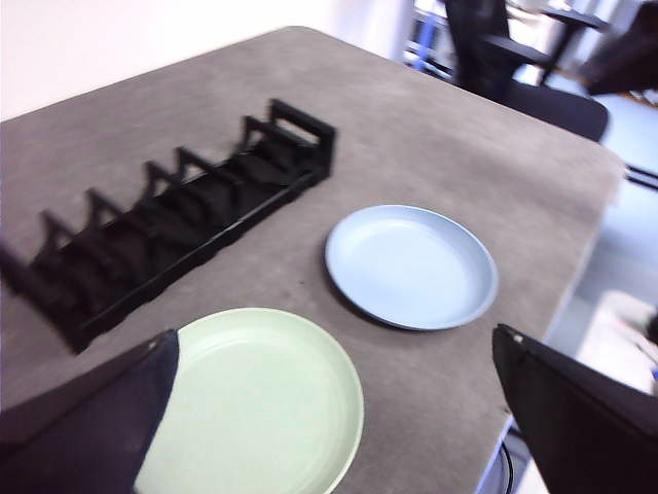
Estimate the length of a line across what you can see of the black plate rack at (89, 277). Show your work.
Actual size ≈ 12.6 cm
Opposite edges: (145, 169), (208, 259)
Apparent size = √((208 - 145)² + (259 - 169)²) = 110 px
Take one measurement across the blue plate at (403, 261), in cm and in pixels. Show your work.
Actual size ≈ 20.3 cm
Opposite edges: (328, 240), (494, 295)
Apparent size = √((494 - 328)² + (295 - 240)²) = 175 px
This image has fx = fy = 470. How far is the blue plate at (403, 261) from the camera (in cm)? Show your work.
Distance from the camera = focal length × actual size / apparent size = 470 × 20.3 / 175 = 54.5 cm
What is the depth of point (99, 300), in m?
0.452
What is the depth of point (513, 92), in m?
1.716
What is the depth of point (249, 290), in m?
0.519
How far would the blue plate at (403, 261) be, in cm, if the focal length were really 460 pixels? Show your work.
Distance from the camera = focal length × actual size / apparent size = 460 × 20.3 / 175 = 53.4 cm
